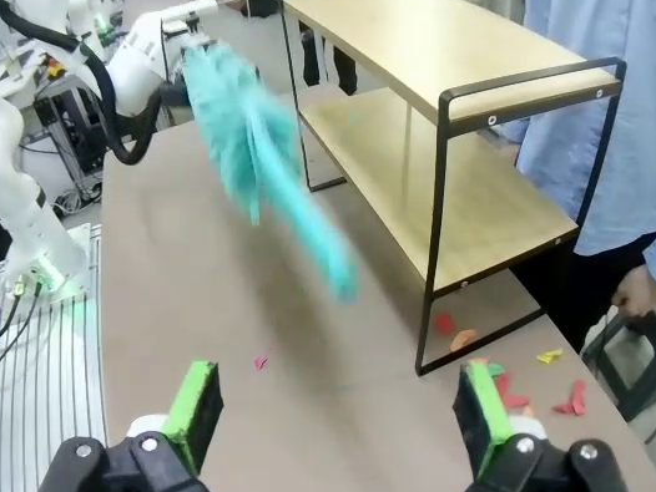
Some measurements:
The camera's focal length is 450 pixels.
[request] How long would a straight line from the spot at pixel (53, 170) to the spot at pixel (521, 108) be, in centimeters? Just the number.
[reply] 253.5
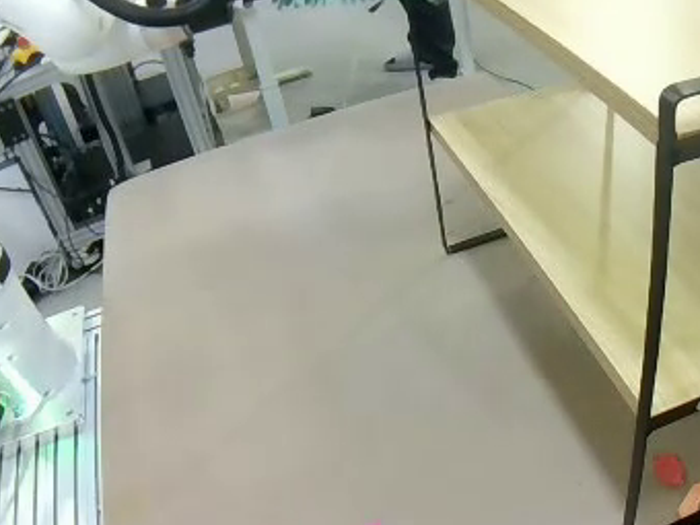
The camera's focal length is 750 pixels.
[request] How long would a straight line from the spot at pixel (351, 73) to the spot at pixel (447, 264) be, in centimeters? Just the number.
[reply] 260.8
